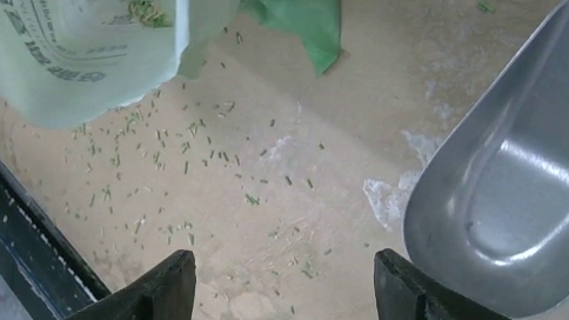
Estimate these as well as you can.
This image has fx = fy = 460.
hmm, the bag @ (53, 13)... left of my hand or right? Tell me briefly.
Confirmed: left.
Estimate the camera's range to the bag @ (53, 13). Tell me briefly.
Estimated at 204 millimetres.
